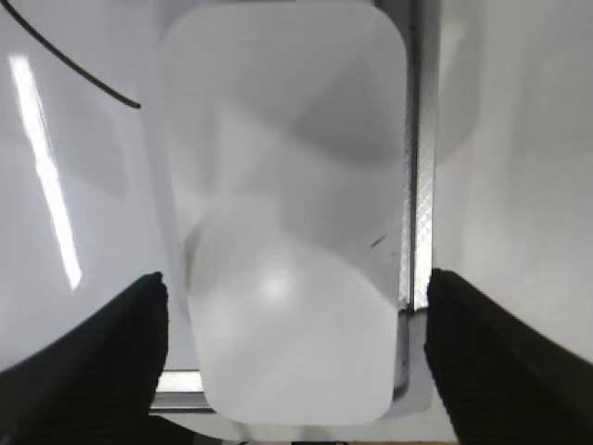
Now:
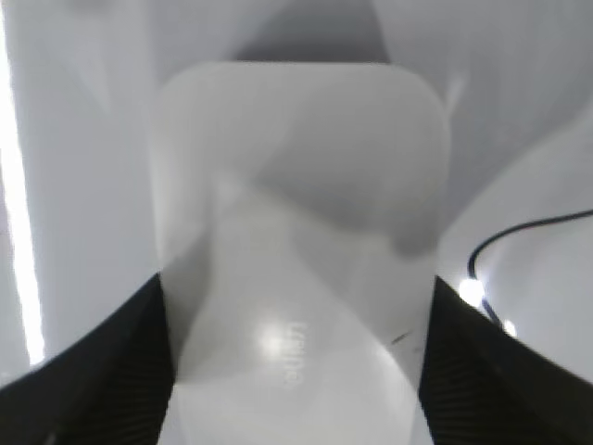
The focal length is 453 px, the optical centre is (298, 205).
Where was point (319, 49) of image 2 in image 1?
out of view
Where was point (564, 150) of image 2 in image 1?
out of view
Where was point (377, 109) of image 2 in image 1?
out of view
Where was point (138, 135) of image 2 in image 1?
out of view
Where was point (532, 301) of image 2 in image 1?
[86, 30]
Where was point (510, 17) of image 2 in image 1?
out of view
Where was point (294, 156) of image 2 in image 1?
out of view
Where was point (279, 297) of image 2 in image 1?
out of view
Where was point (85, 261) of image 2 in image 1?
out of view
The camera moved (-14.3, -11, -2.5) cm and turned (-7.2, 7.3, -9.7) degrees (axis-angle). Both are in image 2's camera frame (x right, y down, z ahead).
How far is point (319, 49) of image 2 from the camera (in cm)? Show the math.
Same point in image 1: out of view, so can't triangulate
Depth by eye ≈ 11.1 cm
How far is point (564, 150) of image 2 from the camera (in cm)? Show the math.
Same point in image 1: out of view, so can't triangulate
Depth by eye ≈ 12.1 cm
